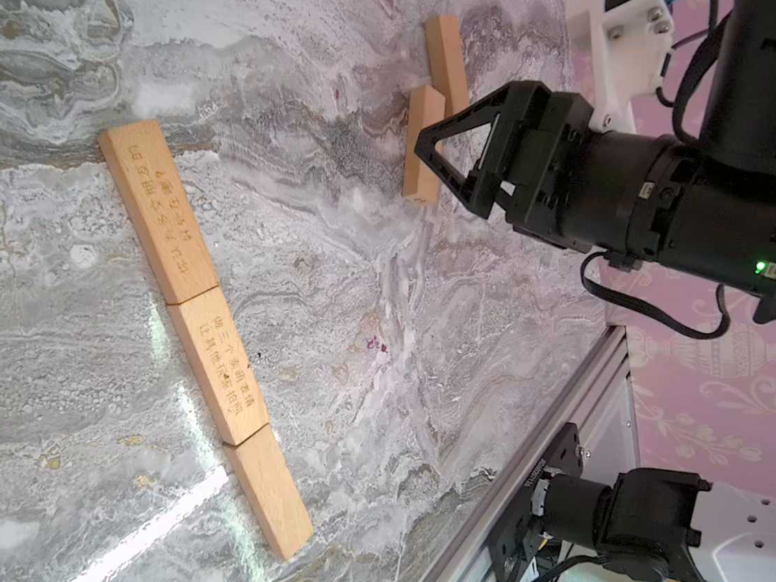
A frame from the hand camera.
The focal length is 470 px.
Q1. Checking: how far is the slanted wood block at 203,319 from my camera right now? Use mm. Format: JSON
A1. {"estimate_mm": 229}

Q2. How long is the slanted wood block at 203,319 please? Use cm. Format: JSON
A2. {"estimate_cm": 7.4}

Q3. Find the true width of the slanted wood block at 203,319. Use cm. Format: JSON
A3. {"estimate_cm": 2.8}

